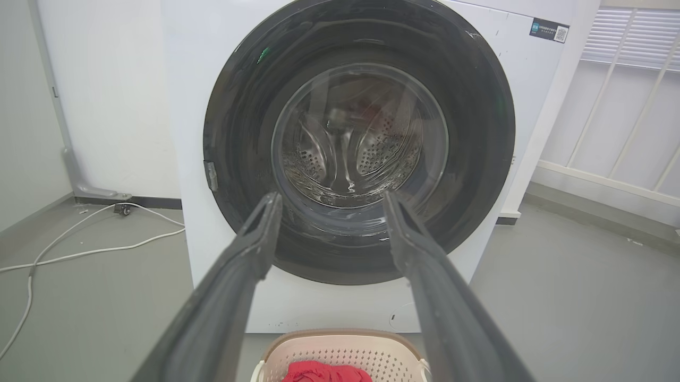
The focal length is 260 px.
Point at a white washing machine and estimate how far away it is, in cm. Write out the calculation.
Location: (348, 98)
Edges: (179, 166), (513, 166)
Size in pixels = 513 - 179 = 334 px
Actual size ≈ 55.2 cm
Depth = focal length · actual size / size in pixels = 260 · 55.2 / 334 = 43.0 cm
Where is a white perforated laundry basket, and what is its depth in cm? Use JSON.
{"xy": [374, 350], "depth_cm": 52.5}
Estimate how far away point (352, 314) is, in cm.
60.7
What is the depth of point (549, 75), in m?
0.411
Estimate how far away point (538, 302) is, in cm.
83.8
